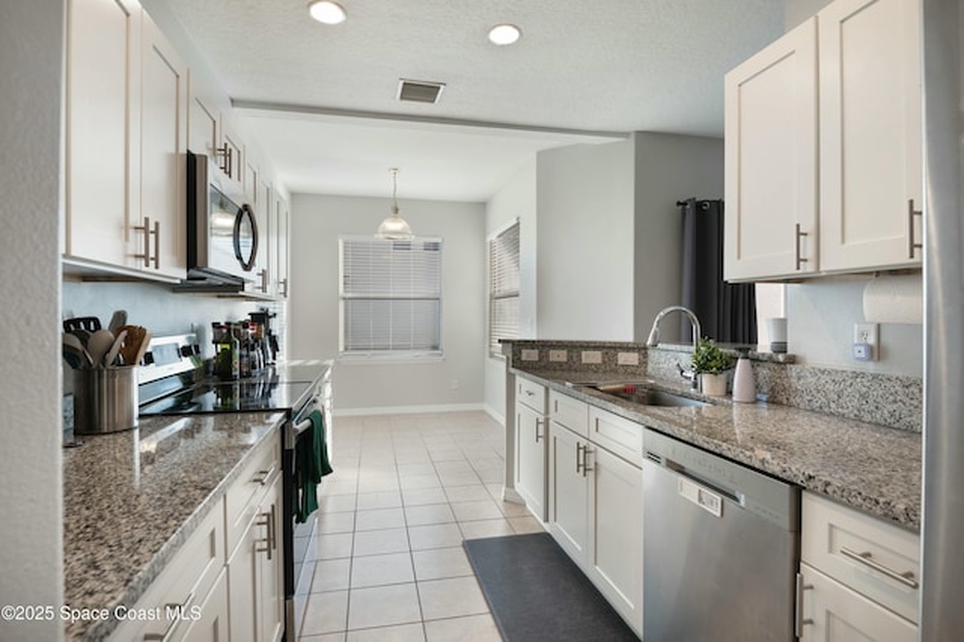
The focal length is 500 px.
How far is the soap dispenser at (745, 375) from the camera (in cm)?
199.6
